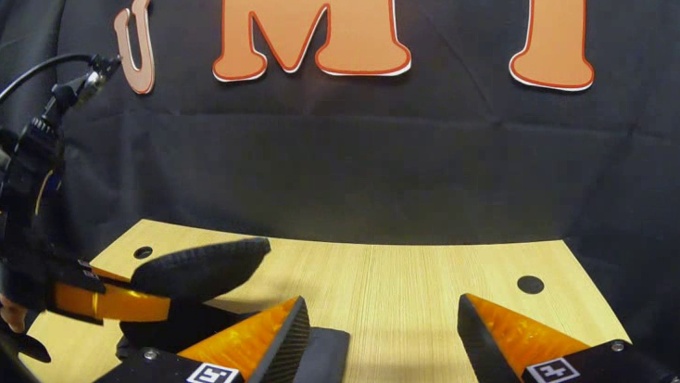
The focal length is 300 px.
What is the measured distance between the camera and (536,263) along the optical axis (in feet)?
1.680

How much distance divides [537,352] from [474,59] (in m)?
0.459

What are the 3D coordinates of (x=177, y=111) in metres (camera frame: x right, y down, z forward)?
(-0.376, -0.196, 0.583)

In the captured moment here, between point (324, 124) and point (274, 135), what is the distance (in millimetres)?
106

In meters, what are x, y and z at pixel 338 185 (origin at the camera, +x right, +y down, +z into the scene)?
(-0.003, -0.012, 0.586)

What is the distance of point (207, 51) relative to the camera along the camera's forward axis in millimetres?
484

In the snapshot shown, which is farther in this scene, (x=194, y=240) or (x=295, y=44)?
(x=194, y=240)

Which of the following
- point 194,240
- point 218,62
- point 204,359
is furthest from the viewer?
point 194,240

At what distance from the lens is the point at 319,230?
66.9 centimetres

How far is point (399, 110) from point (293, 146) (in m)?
0.216

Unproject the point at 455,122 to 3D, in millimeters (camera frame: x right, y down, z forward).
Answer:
(193, -131, 461)

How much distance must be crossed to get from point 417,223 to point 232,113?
454 millimetres

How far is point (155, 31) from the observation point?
1.581 ft

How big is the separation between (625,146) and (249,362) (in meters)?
0.693

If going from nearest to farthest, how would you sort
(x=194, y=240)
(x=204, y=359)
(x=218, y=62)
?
(x=204, y=359)
(x=218, y=62)
(x=194, y=240)

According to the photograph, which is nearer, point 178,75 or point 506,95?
point 506,95

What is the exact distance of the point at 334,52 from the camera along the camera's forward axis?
1.423ft

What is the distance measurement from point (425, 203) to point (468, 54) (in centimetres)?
32.7

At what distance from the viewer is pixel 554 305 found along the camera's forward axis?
399mm

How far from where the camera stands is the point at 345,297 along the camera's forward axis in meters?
0.498

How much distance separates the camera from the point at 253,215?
691 millimetres

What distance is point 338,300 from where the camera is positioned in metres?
0.488

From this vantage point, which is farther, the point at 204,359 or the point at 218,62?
the point at 218,62
